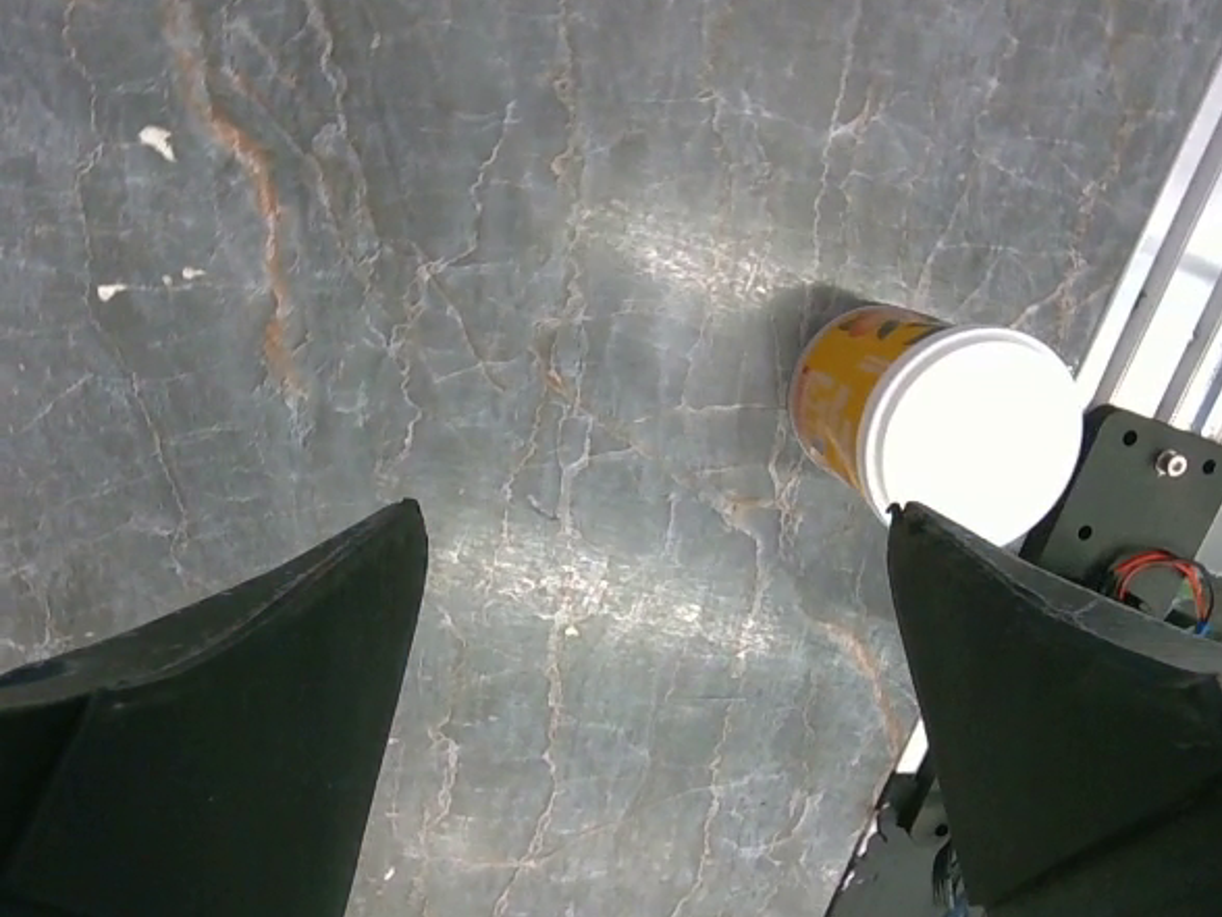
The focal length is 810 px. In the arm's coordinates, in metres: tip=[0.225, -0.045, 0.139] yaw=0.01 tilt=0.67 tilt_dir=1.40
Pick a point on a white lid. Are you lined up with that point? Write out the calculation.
White lid: pixel (971, 423)
Spot straight below the gripper: (599, 400)
Offset right in the image ≈ 0.097 m
Offset up in the image ≈ 0.005 m, after correcting for the viewing angle (in raw pixels, the point is below the landing spot)
Image right, in the arm's axes = (cos(yaw), sin(yaw)) = (cos(0.01), sin(0.01)) = (1.000, 0.010)
Image up, in the arm's axes = (-sin(yaw), cos(yaw)) = (-0.010, 1.000)
Move = offset right · image right + offset up · image up = 0.097 · (1.000, 0.010) + 0.005 · (-0.010, 1.000) = (0.097, 0.006) m
Goal = tip + move = (0.225, -0.045) + (0.097, 0.006) = (0.322, -0.039) m
Distance to move = √(0.097² + 0.006²) = 0.097 m
Lined up (within 0.02 m)? 0.097 ≥ 0.02, so no
